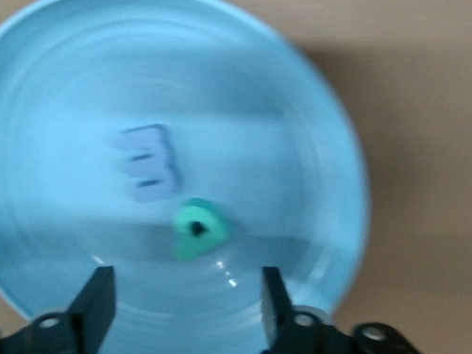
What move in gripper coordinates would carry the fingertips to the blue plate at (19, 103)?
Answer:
The gripper should go 8.0cm left, 8.1cm up and 1.4cm forward.
